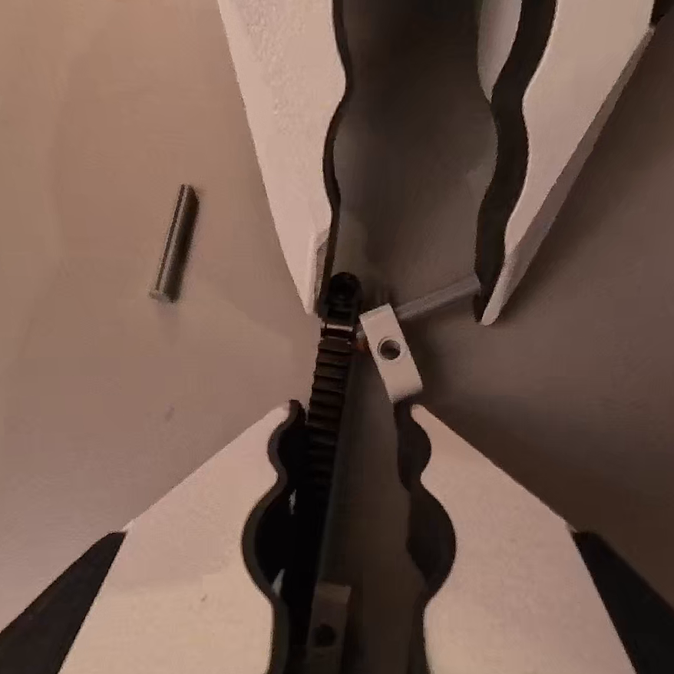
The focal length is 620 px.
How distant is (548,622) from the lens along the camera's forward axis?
0.235 ft

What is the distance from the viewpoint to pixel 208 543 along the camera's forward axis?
87 millimetres

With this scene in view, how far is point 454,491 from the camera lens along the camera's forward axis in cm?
9.8

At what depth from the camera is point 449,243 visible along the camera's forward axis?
17.2cm

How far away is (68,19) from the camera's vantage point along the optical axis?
20.0cm

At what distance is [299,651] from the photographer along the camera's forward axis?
133 millimetres

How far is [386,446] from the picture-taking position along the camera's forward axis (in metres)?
0.155

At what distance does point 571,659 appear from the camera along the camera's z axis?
0.216 feet
